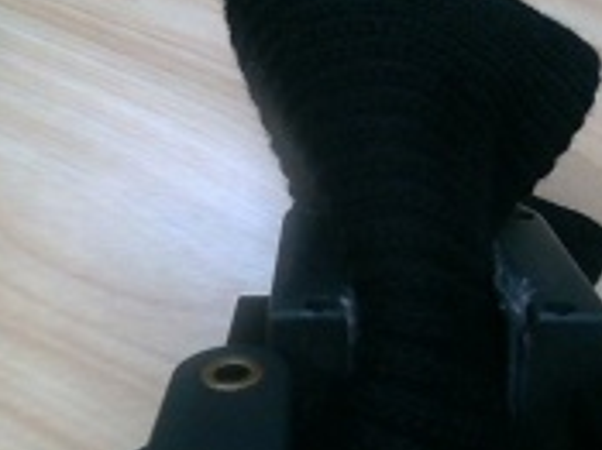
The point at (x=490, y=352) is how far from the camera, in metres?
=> 0.077 m.
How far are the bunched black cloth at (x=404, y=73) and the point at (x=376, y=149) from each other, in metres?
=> 0.010 m.
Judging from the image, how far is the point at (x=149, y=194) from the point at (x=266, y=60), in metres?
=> 0.084 m.
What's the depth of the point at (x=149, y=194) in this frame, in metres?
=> 0.170 m.
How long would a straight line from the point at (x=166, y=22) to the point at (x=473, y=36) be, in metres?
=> 0.124 m.
